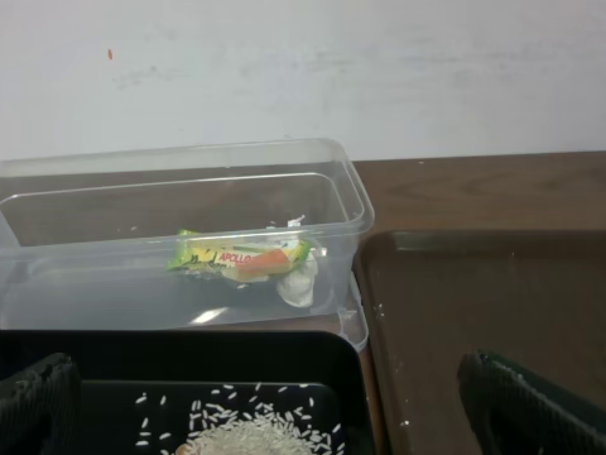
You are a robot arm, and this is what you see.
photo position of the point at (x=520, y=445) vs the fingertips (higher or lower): lower
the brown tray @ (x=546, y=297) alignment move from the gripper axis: 23.6 cm to the right, 13.2 cm down
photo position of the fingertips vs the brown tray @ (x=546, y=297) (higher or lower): lower
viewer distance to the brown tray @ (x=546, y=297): 34.4 cm
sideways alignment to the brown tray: 23.6 cm to the right
